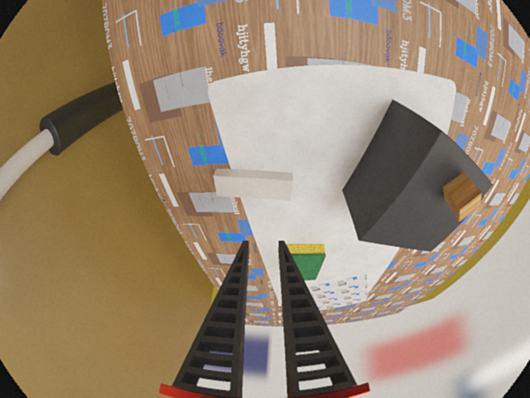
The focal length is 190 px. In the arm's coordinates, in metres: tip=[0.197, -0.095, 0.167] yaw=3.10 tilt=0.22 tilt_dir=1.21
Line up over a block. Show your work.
Block: pixel (253, 184)
Spot straight below the gripper: (270, 161)
Gap right in the image ≈ -0.020 m
Gap up in the image ≈ -0.024 m
Image right, in the arm's axes = (cos(yaw), sin(yaw)) = (cos(3.10), sin(3.10)) = (-0.999, 0.042)
Image up, in the arm's axes = (-sin(yaw), cos(yaw)) = (-0.042, -0.999)
Move = gap right × image right + gap up × image up = -0.020 × (-0.999, 0.042) + (-0.024) × (-0.042, -0.999) = (0.021, 0.023) m
Target = tip + move = (0.197, -0.095) + (0.021, 0.023) = (0.218, -0.072) m
Distance to move = √(0.021² + 0.023²) = 0.031 m
Lined up to begin with (within 0.02 m)? 0.031 ≥ 0.02, so no
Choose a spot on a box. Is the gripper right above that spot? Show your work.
Box: pixel (407, 182)
Spot straight below the gripper: (270, 161)
Gap right in the image ≈ 0.127 m
Gap up in the image ≈ 0.045 m, after correcting for the viewing angle (in raw pixels, the point is below the landing spot)
Image right, in the arm's axes = (cos(yaw), sin(yaw)) = (cos(3.10), sin(3.10)) = (-0.999, 0.042)
Image up, in the arm's axes = (-sin(yaw), cos(yaw)) = (-0.042, -0.999)
Move = gap right × image right + gap up × image up = 0.127 × (-0.999, 0.042) + 0.045 × (-0.042, -0.999) = (-0.129, -0.040) m
Target = tip + move = (0.197, -0.095) + (-0.129, -0.040) = (0.068, -0.135) m
Distance to move = √((-0.129)² + (-0.040)²) = 0.135 m
Lined up (within 0.02 m)? 0.135 ≥ 0.02, so no
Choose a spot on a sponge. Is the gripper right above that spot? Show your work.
Sponge: pixel (308, 259)
Spot straight below the gripper: (270, 161)
Gap right in the image ≈ 0.078 m
Gap up in the image ≈ -0.187 m
Image right, in the arm's axes = (cos(yaw), sin(yaw)) = (cos(3.10), sin(3.10)) = (-0.999, 0.042)
Image up, in the arm's axes = (-sin(yaw), cos(yaw)) = (-0.042, -0.999)
Move = gap right × image right + gap up × image up = 0.078 × (-0.999, 0.042) + (-0.187) × (-0.042, -0.999) = (-0.070, 0.190) m
Target = tip + move = (0.197, -0.095) + (-0.070, 0.190) = (0.127, 0.095) m
Distance to move = √((-0.070)² + 0.190²) = 0.202 m
Lined up (within 0.02 m)? 0.202 ≥ 0.02, so no
